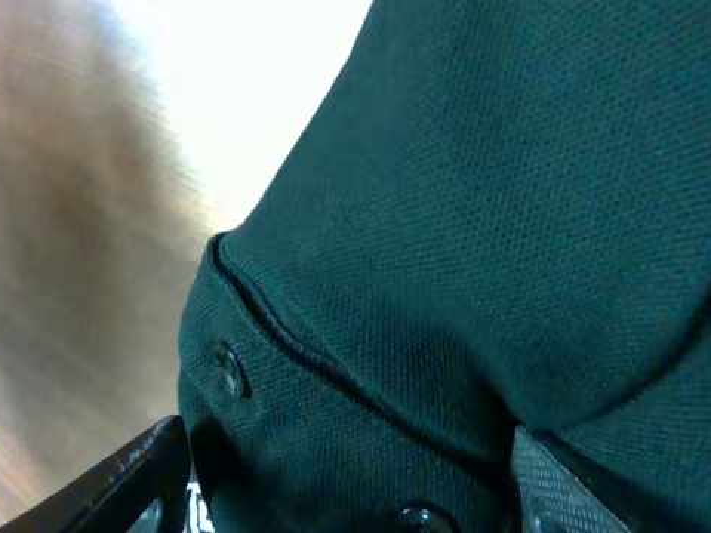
What's the distance between point x=58, y=246 and point x=551, y=447?
A) 3.8 in B) 6.8 in C) 12.3 in

B

Find the depth of point x=471, y=396.
A) 5.9 in B) 10.2 in C) 2.0 in D) 3.5 in

D

Between point x=551, y=447 and point x=76, y=293, what's closest to the camera?
A) point x=551, y=447 B) point x=76, y=293

A

need distance point x=62, y=388 to point x=108, y=508
A) 2.0 in B) 1.2 in C) 5.8 in D) 3.4 in

C

